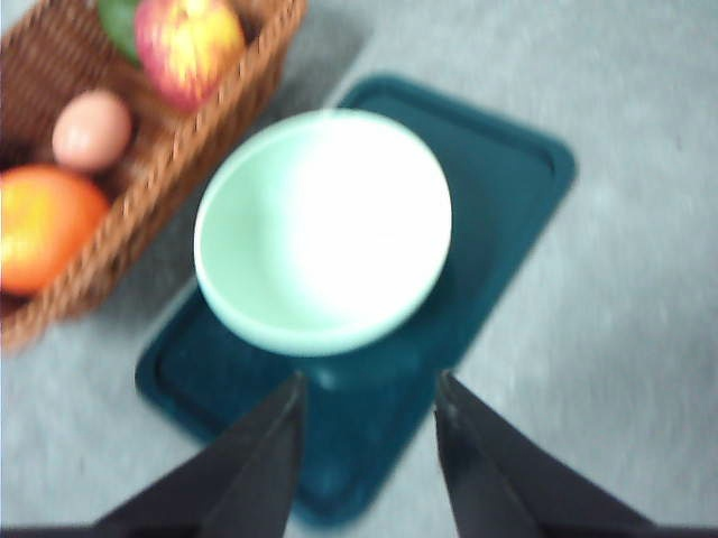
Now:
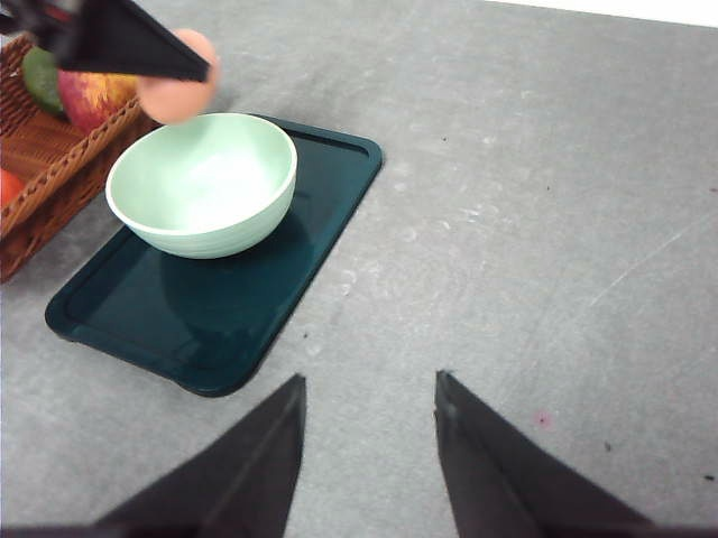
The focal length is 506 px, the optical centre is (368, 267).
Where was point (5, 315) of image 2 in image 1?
[95, 357]
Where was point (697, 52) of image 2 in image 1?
out of view
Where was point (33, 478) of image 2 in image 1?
out of view
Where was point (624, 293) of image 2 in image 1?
out of view
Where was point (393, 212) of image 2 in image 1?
[580, 278]
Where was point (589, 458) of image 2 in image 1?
out of view
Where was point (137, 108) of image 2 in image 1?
[235, 92]
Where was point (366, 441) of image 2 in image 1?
out of view
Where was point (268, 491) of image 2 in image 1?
on the gripper
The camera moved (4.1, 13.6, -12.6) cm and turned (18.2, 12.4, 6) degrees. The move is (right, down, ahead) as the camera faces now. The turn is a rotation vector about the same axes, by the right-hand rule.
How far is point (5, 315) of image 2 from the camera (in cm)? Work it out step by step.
In image 1: (95, 357)
Lens distortion: small
With the camera's turn undone = (95, 357) rotated by (-18.2, -12.4, -6) degrees = (-99, 621)
Disparity in y = 621 - 315 = 306 px
Pixels from centre = 621 - 267 = 354 px
Depth = (focal length * move down - pixels from centre * move ahead) / disparity = (506 * 13.6 - 354 * (-12.6)) / 306 = (6881.6 - (-4460.4)) / 306 = 11342 / 306 = 37.1 cm
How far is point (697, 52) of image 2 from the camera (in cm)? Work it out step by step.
In image 1: out of view, so can't triangulate
Depth by eye ≈ 55.5 cm
